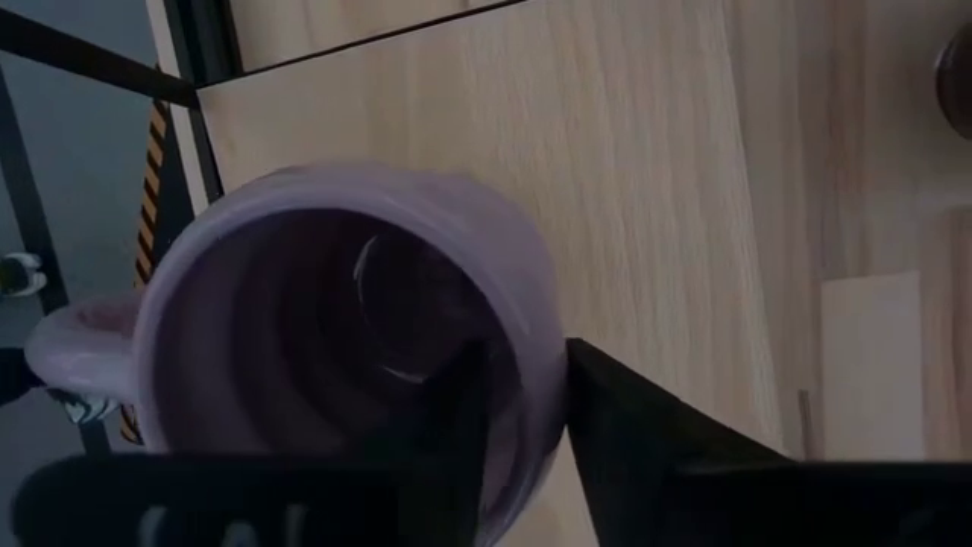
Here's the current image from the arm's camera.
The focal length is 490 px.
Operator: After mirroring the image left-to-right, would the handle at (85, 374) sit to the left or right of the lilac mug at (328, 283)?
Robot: right
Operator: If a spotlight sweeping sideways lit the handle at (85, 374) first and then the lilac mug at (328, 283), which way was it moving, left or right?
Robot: right
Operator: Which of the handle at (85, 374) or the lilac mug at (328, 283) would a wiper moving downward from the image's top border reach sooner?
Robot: the lilac mug
